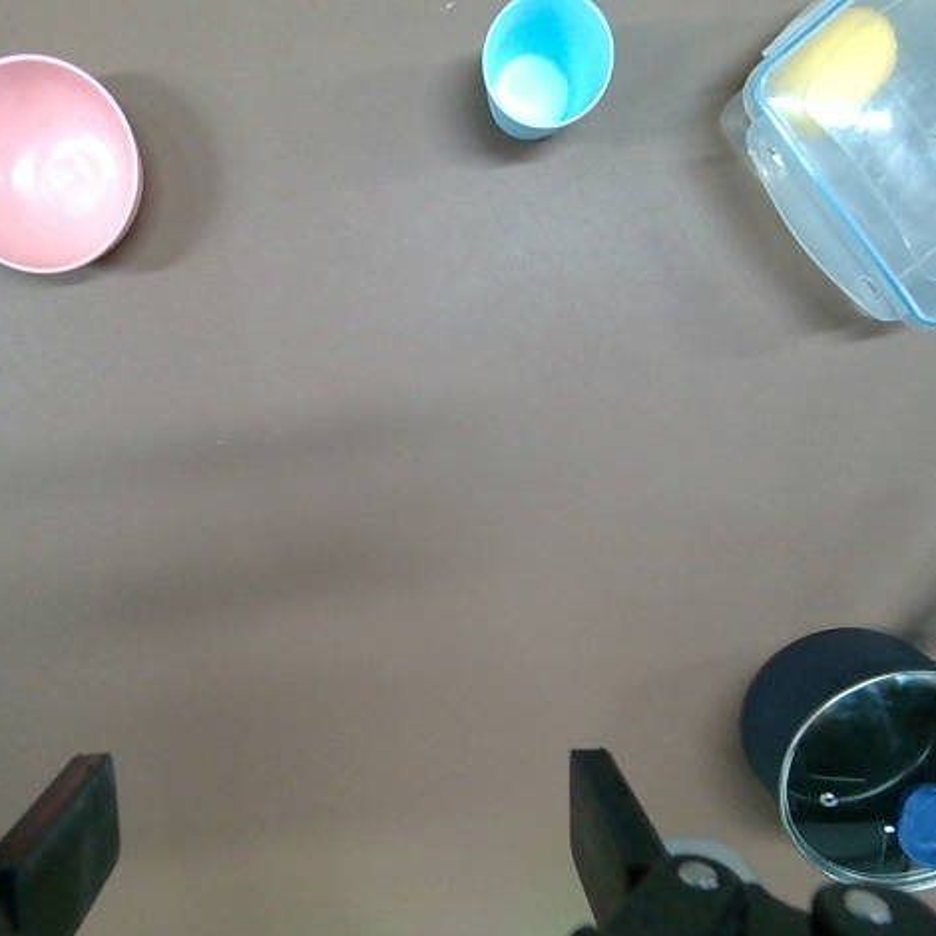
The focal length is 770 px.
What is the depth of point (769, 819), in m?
0.63
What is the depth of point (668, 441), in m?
0.57
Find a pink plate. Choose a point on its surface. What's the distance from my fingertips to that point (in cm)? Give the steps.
Where the fingertips would meet: at (346, 761), depth ≈ 16.4 cm
Pink plate: at (36, 144), depth ≈ 53.7 cm
Forward = object depth − fingertip depth = 53.7 − 16.4 = 37.3 cm
Right of the fingertips ≈ -24.2 cm
Down from the fingertips ≈ -29.6 cm
Straight-line distance = √(forward² + right² + down²) = √(37.3² + (-24.2)² + (-29.6)²) = 53.4 cm
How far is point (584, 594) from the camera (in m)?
0.60
